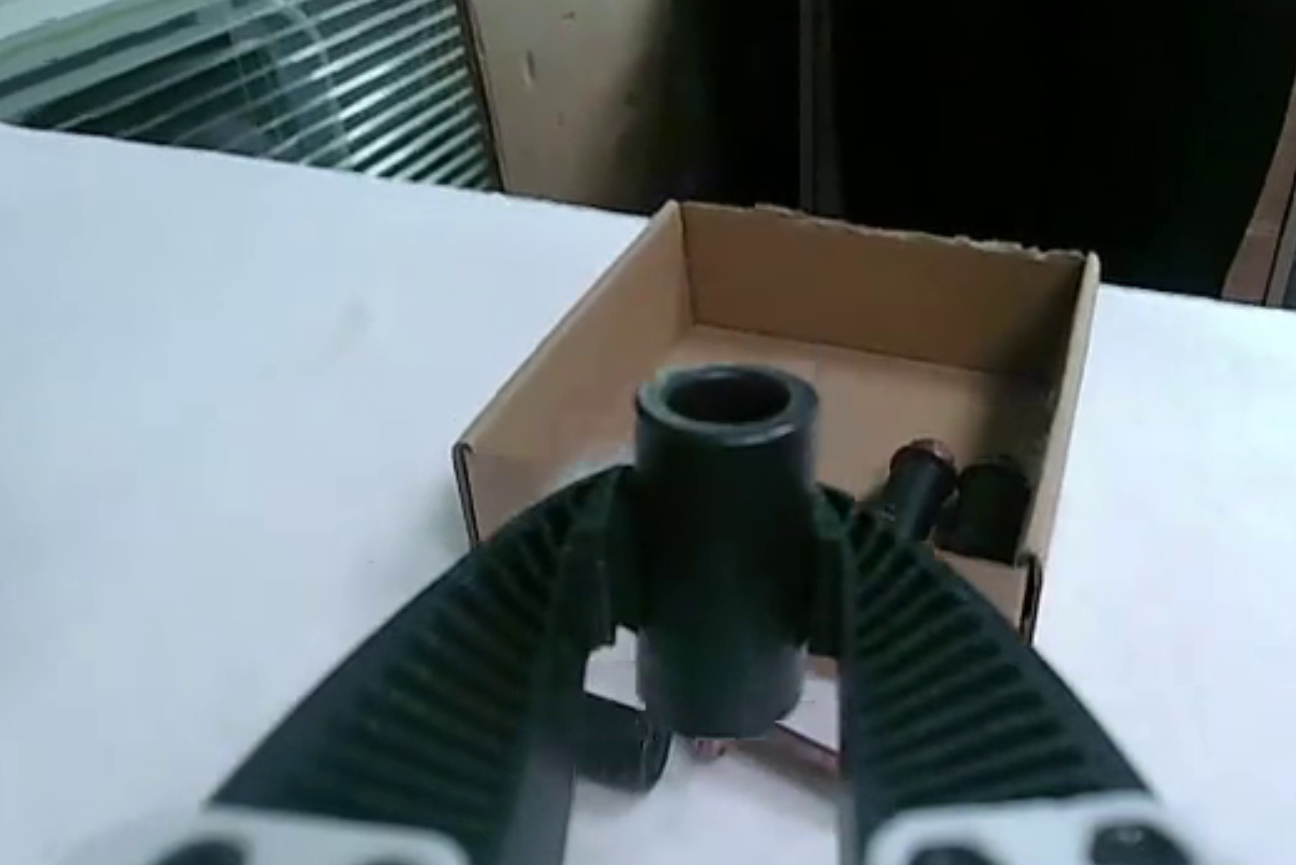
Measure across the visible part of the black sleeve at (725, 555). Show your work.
Physical size ≈ 4.7 cm
Edges: (725, 365), (725, 739)
Size in pixels = 739 - 365 = 374 px
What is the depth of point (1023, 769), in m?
0.09
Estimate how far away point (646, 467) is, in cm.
13.2
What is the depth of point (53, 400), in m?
0.41
